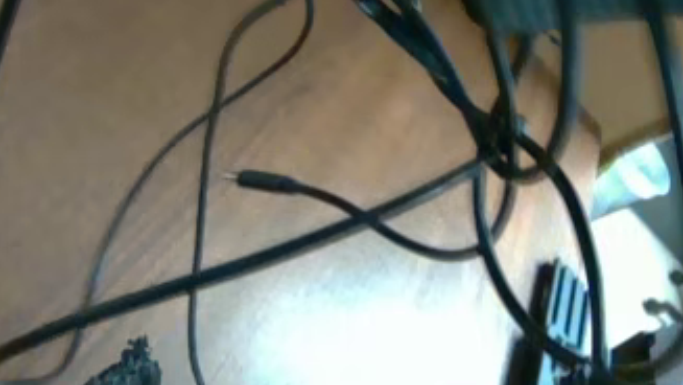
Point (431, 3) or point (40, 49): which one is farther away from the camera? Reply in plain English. It would be point (431, 3).
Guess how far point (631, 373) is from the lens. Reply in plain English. That's 49.3 centimeters.
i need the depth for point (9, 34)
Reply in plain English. I'd say 45.9 centimeters.
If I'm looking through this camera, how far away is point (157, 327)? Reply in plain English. Estimated at 43.7 centimeters.
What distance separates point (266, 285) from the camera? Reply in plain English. Around 50.1 centimeters.
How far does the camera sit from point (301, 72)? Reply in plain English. Roughly 62.7 centimeters.
